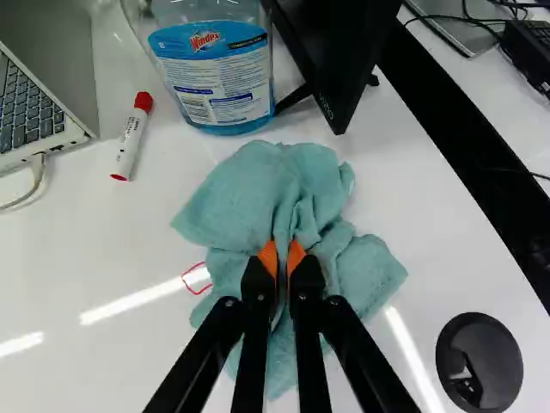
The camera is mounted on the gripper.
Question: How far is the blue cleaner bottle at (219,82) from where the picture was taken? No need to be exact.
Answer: From where the picture was taken, the blue cleaner bottle at (219,82) is about 186 mm away.

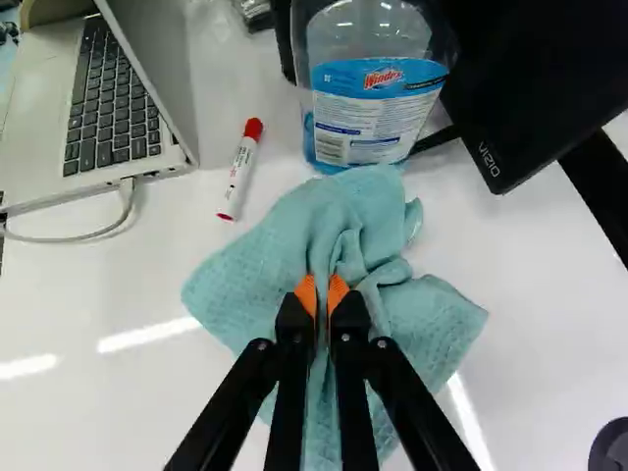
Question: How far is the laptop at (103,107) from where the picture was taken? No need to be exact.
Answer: From where the picture was taken, the laptop at (103,107) is about 256 mm away.

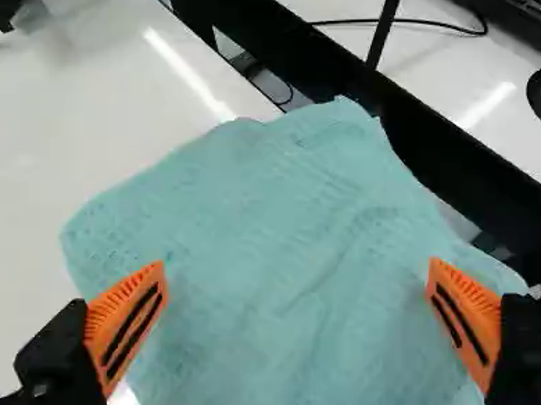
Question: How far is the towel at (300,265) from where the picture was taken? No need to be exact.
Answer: From where the picture was taken, the towel at (300,265) is about 188 mm away.

